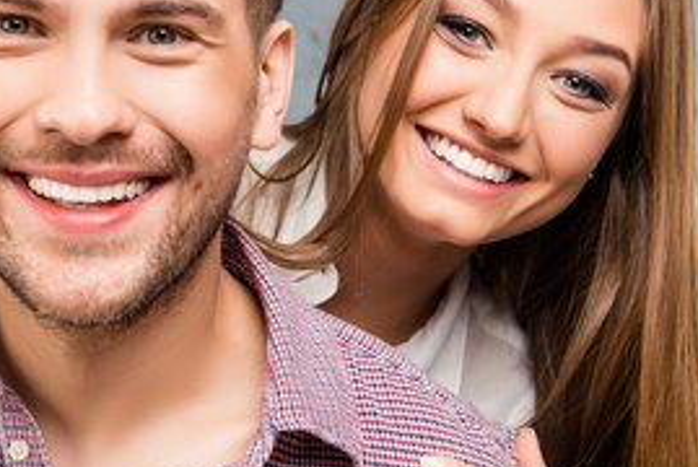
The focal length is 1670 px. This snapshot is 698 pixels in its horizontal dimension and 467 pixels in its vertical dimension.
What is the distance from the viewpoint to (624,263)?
182cm

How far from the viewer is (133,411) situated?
4.10 feet

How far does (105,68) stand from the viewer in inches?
43.0

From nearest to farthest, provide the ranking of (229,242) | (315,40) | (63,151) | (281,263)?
1. (63,151)
2. (229,242)
3. (281,263)
4. (315,40)

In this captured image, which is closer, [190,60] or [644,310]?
[190,60]

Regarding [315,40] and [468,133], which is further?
[315,40]

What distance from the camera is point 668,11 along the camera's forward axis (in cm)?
176

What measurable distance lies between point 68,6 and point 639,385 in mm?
841

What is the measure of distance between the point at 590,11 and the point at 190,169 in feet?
2.21

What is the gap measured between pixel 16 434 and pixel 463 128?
65 centimetres

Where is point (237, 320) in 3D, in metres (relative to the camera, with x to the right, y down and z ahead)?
(-0.09, 0.07, 1.34)

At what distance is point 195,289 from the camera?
124 cm

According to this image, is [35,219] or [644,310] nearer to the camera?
[35,219]

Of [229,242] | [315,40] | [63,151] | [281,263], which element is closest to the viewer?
[63,151]

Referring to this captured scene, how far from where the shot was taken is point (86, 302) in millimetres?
1123

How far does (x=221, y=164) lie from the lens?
1.15m

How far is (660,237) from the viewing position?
5.73 feet

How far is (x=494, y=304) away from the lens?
6.39 feet

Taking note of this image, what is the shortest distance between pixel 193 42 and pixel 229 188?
4.3 inches

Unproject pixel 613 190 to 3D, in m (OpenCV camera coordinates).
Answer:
(0.29, -0.05, 1.85)

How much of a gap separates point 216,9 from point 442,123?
1.94 ft

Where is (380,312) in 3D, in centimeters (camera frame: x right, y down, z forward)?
(3, 9, 188)

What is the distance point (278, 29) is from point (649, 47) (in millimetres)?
630
